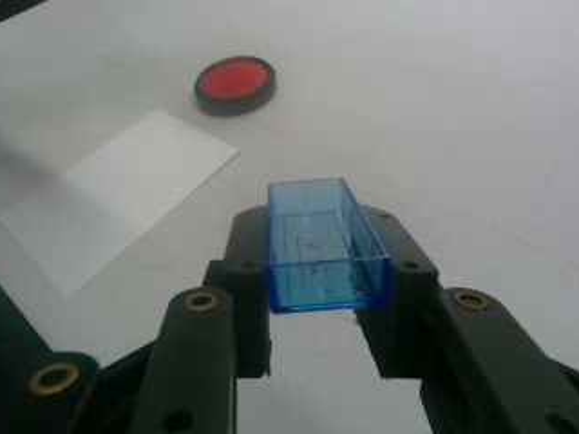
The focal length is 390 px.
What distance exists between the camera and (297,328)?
19.9cm

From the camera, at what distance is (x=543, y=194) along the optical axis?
23.3 centimetres

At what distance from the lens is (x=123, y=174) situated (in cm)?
28.6

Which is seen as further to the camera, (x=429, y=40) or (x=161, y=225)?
(x=429, y=40)

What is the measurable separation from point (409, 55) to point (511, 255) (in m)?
0.20

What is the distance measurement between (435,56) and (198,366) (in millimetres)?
345

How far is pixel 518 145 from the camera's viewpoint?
25.9cm

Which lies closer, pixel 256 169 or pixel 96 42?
pixel 256 169

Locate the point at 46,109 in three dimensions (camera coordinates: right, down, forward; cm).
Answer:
(-22.5, -10.0, 35.3)

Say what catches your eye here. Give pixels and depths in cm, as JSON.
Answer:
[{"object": "paper", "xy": [118, 192], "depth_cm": 27.5}]

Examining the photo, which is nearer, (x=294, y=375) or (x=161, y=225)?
(x=294, y=375)

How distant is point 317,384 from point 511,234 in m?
0.13

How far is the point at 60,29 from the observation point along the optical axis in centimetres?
45.4

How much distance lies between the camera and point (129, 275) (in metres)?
0.23

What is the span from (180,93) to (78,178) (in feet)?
0.38

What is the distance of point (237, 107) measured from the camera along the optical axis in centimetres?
30.8

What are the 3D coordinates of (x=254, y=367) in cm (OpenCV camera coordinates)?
(-0.7, 3.0, 7.9)

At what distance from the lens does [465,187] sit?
9.57 inches
